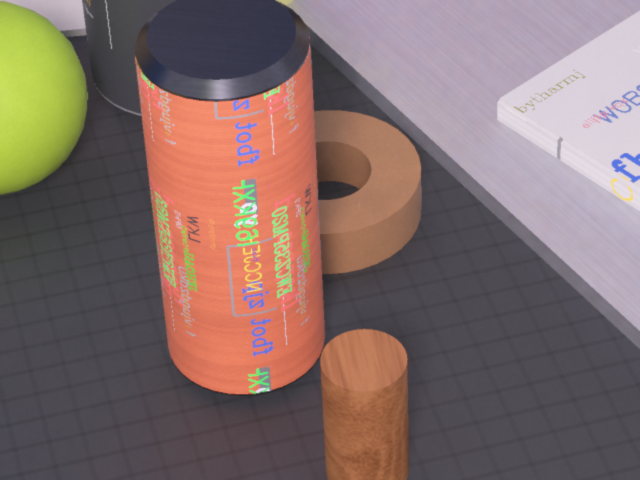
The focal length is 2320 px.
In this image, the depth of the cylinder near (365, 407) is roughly 705 mm.
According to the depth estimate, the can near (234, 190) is 704 mm from the camera.
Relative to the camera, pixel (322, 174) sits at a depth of 847 mm.
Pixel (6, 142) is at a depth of 810 mm.
